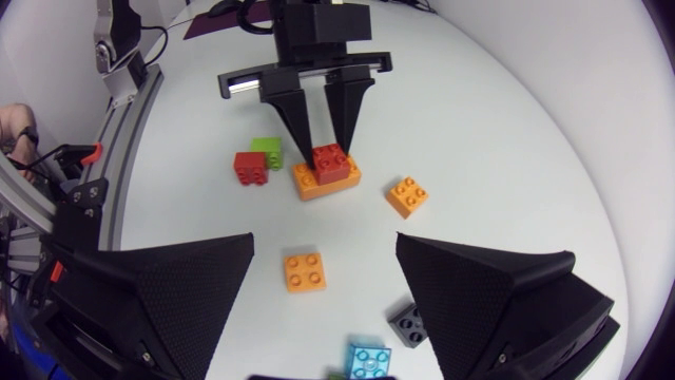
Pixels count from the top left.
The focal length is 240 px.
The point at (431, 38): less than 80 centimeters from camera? yes
